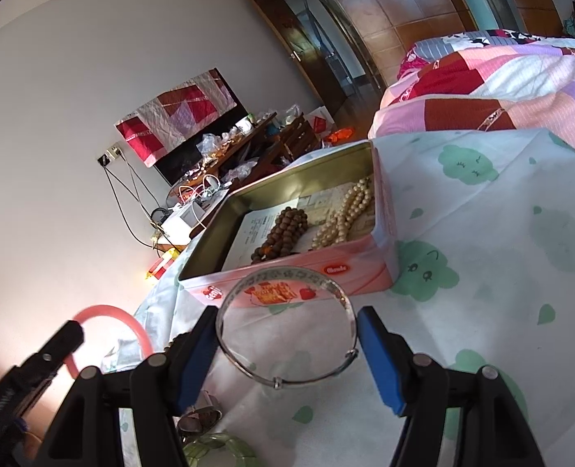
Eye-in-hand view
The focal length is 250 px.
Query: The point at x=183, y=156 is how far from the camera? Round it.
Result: 1.5 m.
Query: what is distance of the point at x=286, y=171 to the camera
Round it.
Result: 0.3 m.
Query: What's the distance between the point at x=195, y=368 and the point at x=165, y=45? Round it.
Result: 2.3 m.
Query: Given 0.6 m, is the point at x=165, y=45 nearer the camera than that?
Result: No.
